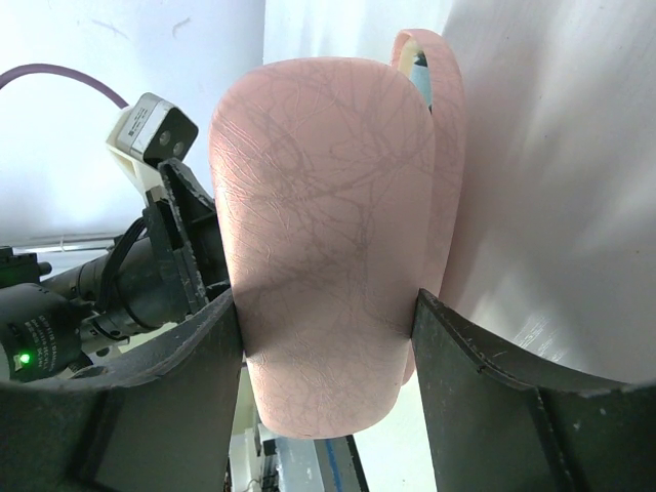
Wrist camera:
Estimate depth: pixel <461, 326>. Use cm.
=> That's 10.0 cm.
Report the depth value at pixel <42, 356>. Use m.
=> 0.218 m or so.
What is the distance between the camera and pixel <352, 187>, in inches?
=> Roughly 4.5 in from the viewpoint.
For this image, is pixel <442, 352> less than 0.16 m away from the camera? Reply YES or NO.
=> YES
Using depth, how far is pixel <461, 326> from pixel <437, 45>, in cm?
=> Around 9.4 cm.
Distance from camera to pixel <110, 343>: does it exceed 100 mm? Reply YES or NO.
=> YES
